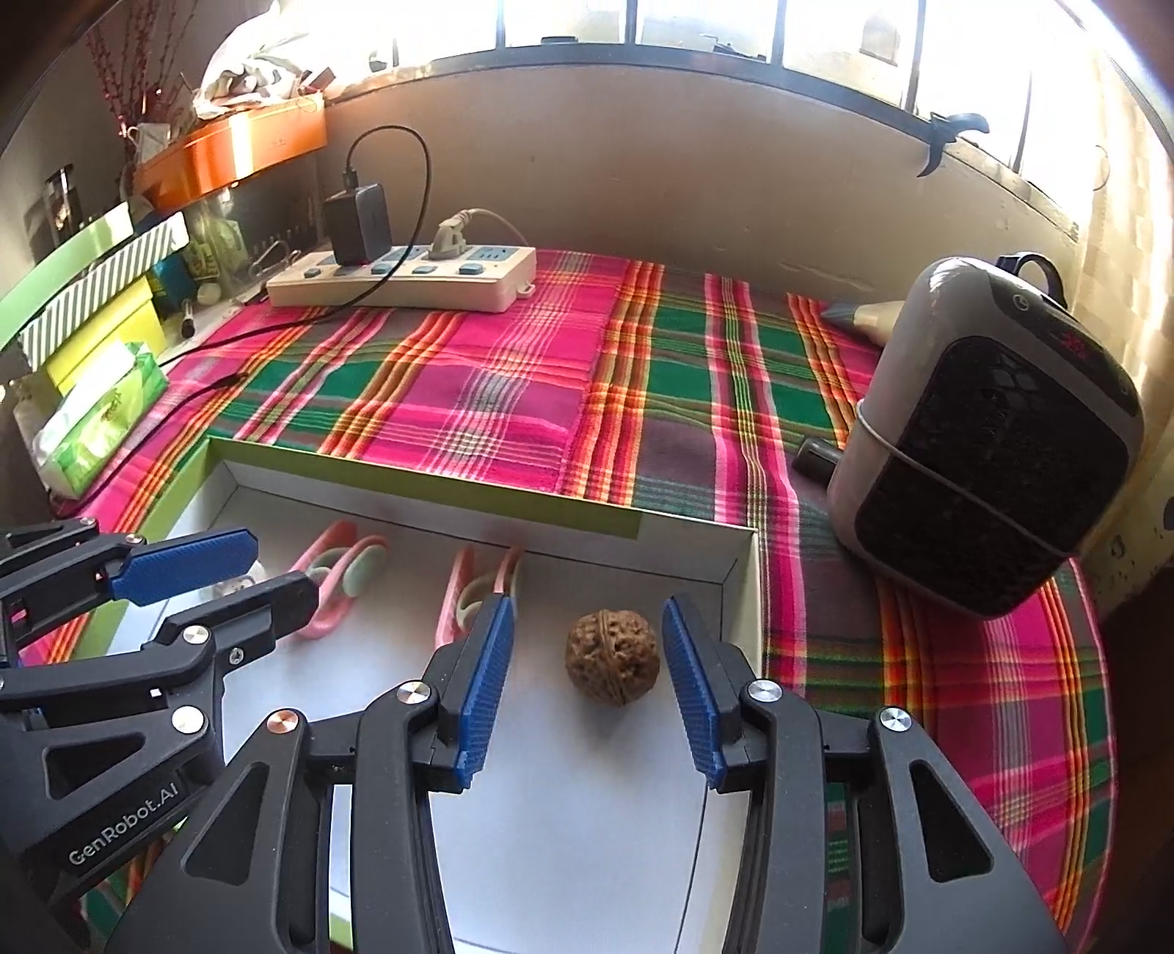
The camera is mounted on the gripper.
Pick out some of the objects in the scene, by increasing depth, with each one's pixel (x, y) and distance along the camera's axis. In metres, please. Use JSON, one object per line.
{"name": "white shallow box", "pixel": [586, 826], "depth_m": 0.107}
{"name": "brown walnut", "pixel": [612, 657], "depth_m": 0.121}
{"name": "pink plastic clip", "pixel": [465, 592], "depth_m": 0.149}
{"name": "black power adapter", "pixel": [356, 221], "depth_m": 0.280}
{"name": "white power strip", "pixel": [483, 278], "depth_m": 0.280}
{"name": "white plug", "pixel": [449, 242], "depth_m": 0.304}

